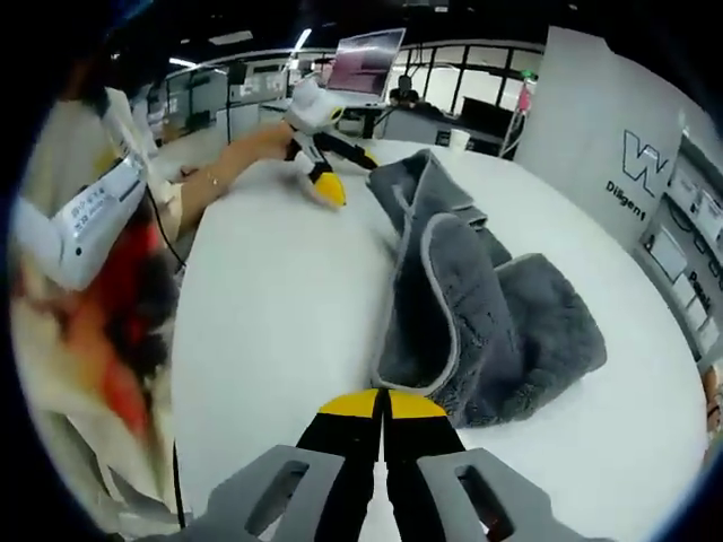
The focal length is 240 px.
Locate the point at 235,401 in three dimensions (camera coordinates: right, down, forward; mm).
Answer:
(-99, 85, 133)

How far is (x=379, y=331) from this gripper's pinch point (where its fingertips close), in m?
0.067

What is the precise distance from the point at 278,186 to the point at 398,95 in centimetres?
326.5

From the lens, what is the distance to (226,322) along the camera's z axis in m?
0.176

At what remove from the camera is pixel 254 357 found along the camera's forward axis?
0.527 ft

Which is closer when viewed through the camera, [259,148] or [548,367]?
[548,367]

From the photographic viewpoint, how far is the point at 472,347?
0.135 metres

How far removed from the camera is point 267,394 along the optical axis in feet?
0.468

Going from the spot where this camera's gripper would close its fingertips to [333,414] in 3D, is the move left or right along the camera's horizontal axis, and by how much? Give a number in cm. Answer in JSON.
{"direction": "left", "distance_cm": 2.7}

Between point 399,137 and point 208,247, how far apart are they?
2637 mm

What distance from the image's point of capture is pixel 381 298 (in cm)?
21.9

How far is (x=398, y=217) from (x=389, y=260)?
0.086 metres

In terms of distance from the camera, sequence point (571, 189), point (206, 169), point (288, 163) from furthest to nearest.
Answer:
point (571, 189) → point (288, 163) → point (206, 169)

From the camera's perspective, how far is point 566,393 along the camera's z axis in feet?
0.522

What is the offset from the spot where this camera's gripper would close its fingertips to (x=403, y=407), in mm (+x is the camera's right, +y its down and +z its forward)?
(1, -4, -40)

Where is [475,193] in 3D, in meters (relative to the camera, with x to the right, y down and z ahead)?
(0.215, -0.188, 0.459)

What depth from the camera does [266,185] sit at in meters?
0.363

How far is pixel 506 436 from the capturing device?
0.134m

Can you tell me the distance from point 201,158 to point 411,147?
371.2 cm

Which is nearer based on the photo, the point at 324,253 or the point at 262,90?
the point at 324,253

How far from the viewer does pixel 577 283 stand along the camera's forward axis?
292 millimetres

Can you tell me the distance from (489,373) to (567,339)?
0.087m

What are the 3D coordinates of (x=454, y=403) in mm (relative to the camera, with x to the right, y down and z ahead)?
(50, 77, 130)

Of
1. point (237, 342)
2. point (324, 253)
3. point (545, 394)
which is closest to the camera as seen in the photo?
point (545, 394)

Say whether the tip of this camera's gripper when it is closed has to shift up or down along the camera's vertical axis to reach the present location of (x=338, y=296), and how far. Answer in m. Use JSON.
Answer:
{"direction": "up", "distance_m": 0.042}

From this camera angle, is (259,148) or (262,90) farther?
(262,90)

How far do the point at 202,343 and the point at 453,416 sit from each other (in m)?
0.200
